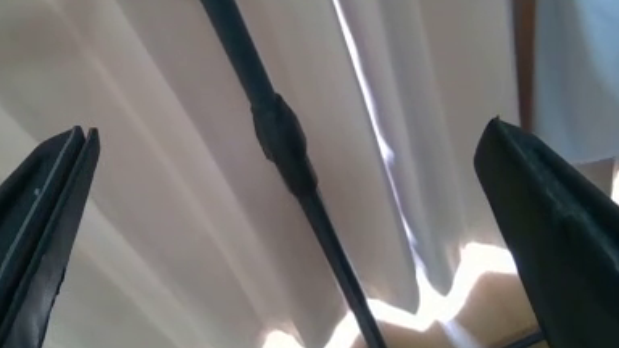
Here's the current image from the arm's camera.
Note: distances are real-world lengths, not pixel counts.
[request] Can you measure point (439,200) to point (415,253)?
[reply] ~15.5 centimeters.
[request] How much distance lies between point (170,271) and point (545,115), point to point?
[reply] ~64.0 centimeters.
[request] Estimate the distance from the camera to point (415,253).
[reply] ~107.5 centimeters.
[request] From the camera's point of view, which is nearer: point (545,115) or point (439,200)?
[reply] Point (545,115).
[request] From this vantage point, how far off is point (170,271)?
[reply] ~86.5 centimeters.
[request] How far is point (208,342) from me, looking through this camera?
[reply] ~105.7 centimeters.
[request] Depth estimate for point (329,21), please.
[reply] ~62.0 centimeters.
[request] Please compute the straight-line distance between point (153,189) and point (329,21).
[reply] ~34.9 centimeters.
